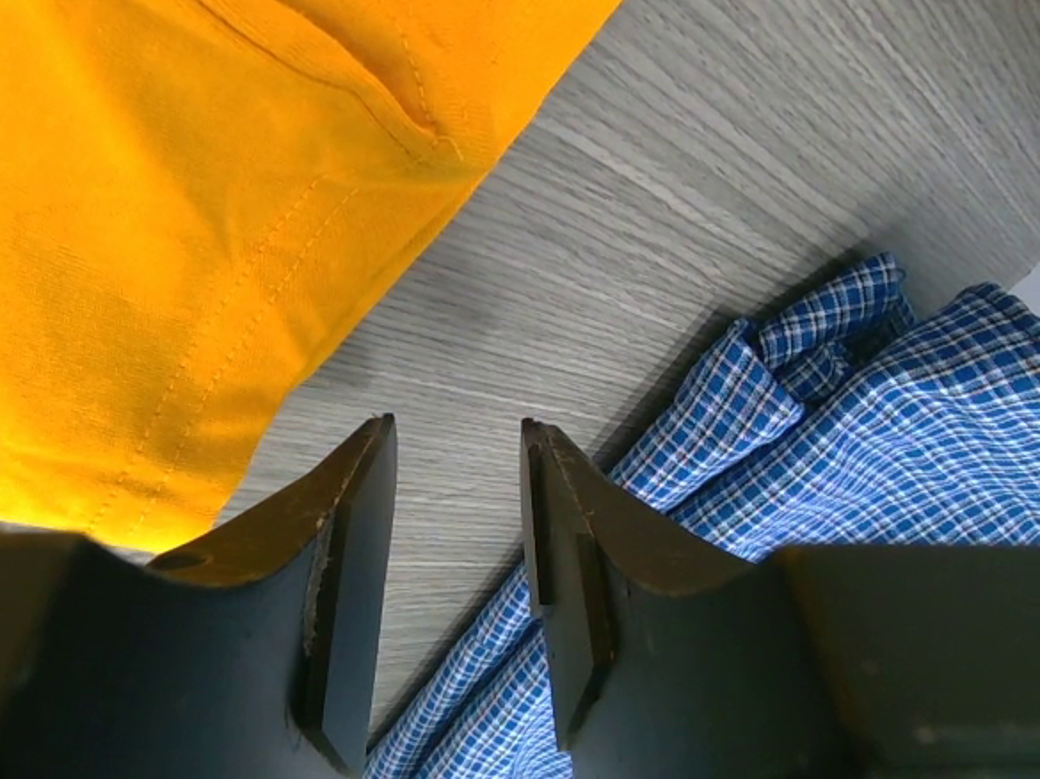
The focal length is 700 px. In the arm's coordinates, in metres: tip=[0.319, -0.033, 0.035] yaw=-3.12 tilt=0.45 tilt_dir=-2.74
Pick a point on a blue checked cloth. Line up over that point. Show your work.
Blue checked cloth: pixel (836, 422)
Where the gripper would land: (423, 371)
Gap right in the picture ≈ 0.103 m
Gap up in the picture ≈ -0.024 m
Picture right, in the arm's axes = (cos(yaw), sin(yaw)) = (cos(-3.12), sin(-3.12)) = (-1.000, -0.022)
Picture up, in the arm's axes = (-sin(yaw), cos(yaw)) = (0.022, -1.000)
Move = gap right × picture right + gap up × picture up = 0.103 × (-1.000, -0.022) + (-0.024) × (0.022, -1.000) = (-0.104, 0.022) m
Target = tip + move = (0.319, -0.033) + (-0.104, 0.022) = (0.215, -0.011) m
Length of the move = √((-0.104)² + 0.022²) = 0.106 m
Lined up to begin with (within 0.02 m)? 0.106 ≥ 0.02, so no
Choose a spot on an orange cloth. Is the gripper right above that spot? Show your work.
Orange cloth: pixel (189, 139)
Where the gripper would land: (423, 371)
Gap right in the picture ≈ -0.038 m
Gap up in the picture ≈ 0.063 m
Picture right, in the arm's axes = (cos(yaw), sin(yaw)) = (cos(-3.12), sin(-3.12)) = (-1.000, -0.022)
Picture up, in the arm's axes = (-sin(yaw), cos(yaw)) = (0.022, -1.000)
Move = gap right × picture right + gap up × picture up = -0.038 × (-1.000, -0.022) + 0.063 × (0.022, -1.000) = (0.039, -0.062) m
Target = tip + move = (0.319, -0.033) + (0.039, -0.062) = (0.358, -0.095) m
Length of the move = √(0.039² + (-0.062)²) = 0.073 m
Lined up (within 0.02 m)? 0.073 ≥ 0.02, so no
